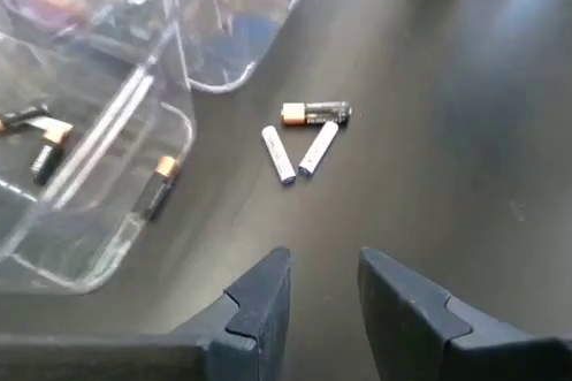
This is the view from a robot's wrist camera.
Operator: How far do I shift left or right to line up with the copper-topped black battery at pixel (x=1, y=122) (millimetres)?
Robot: For the copper-topped black battery at pixel (x=1, y=122): 222 millimetres left.
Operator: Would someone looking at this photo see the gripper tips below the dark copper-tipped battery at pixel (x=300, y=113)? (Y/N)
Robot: Y.
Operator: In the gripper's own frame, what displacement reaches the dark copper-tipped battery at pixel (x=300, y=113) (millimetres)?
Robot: In the end effector's frame, the offset from the fingertips to the dark copper-tipped battery at pixel (x=300, y=113) is 3 millimetres left, 23 millimetres up and 179 millimetres forward.
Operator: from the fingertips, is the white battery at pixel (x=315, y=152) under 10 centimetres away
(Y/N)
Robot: N
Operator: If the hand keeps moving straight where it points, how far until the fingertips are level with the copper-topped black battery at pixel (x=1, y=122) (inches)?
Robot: I'd say 6.9 inches.
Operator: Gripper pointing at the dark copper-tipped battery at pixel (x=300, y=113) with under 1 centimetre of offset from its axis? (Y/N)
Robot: N
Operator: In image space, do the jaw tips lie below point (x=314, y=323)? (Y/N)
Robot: N.
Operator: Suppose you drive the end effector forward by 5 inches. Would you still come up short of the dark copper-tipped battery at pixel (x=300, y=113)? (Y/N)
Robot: Y
